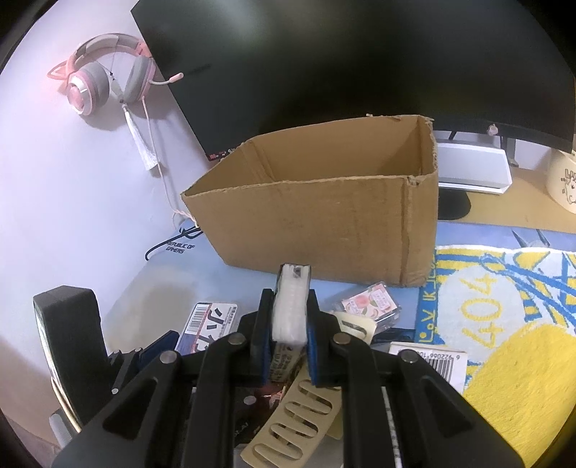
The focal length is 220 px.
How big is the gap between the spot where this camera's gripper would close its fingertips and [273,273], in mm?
104

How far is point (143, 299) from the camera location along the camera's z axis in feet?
0.90

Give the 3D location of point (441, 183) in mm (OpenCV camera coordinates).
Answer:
(210, -76, 242)

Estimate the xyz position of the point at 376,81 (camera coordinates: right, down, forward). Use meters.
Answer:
(0.098, -0.174, 0.184)

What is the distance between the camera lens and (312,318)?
0.292 ft

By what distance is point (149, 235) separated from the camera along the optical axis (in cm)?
38.9

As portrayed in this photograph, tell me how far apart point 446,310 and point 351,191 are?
12.4 cm

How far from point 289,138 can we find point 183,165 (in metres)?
0.30

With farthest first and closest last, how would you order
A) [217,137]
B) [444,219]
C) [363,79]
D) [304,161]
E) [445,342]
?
[217,137] → [304,161] → [444,219] → [363,79] → [445,342]

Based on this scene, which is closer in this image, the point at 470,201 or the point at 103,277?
the point at 470,201

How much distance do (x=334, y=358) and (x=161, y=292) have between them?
0.28 m

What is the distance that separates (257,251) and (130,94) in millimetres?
372

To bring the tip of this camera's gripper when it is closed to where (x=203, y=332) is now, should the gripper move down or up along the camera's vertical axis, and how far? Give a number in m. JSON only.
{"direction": "down", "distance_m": 0.037}

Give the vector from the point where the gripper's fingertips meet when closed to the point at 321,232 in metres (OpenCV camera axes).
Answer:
(0.022, -0.042, 0.023)

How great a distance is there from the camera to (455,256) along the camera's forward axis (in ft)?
0.55

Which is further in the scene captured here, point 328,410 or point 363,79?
point 363,79

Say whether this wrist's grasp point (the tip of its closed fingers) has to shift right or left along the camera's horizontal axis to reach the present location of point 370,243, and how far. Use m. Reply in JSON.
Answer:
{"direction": "right", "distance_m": 0.054}

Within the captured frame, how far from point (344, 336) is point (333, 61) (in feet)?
0.85

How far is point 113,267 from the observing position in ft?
1.06

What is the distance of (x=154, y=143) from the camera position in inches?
14.84

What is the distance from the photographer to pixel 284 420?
0.08 meters

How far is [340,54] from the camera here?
175mm

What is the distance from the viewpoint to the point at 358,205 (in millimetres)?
122

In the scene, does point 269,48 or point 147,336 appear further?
point 147,336

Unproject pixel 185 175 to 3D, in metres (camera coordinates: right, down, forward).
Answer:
(-0.231, -0.145, 0.453)

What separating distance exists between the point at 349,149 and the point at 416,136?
85mm

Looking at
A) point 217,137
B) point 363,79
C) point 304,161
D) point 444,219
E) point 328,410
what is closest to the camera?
point 328,410
